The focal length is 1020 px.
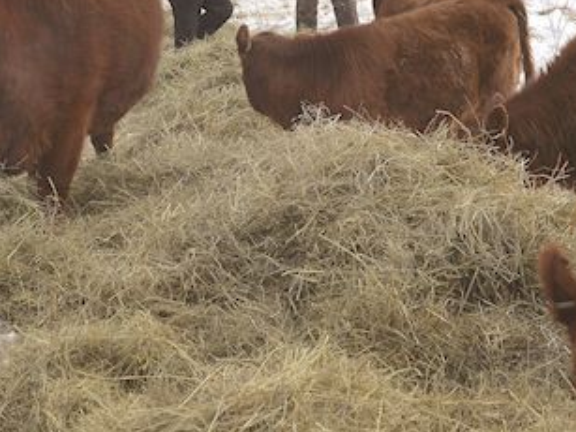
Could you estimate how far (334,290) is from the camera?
4.27m

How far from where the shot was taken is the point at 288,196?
4.80 meters

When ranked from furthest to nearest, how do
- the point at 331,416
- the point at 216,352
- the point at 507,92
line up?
the point at 507,92
the point at 216,352
the point at 331,416

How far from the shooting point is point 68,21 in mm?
6050

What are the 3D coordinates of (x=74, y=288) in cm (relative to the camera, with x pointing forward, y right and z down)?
(467, -98, 33)

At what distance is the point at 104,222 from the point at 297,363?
251 centimetres

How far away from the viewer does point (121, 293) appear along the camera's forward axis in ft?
14.7

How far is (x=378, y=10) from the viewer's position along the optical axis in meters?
10.2

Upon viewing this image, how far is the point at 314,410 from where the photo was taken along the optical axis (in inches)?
120

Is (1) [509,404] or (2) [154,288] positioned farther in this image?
(2) [154,288]

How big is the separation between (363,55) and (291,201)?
246 centimetres

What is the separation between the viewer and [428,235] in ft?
14.5

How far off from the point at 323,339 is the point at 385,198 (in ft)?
3.63

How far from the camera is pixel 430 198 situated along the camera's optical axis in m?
4.59

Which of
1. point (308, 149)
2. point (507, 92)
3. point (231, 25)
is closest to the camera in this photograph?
point (308, 149)

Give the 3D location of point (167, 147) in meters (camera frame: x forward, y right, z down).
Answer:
(6.90, -0.82, -0.46)

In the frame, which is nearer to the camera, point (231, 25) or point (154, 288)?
point (154, 288)

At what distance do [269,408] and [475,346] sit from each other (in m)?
1.17

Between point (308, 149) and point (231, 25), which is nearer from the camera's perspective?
point (308, 149)

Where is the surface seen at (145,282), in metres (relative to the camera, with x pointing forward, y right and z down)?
(4.59, -0.64, 0.30)

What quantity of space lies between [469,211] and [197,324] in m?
1.26

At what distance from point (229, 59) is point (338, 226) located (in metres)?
5.32

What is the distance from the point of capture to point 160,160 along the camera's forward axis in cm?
644
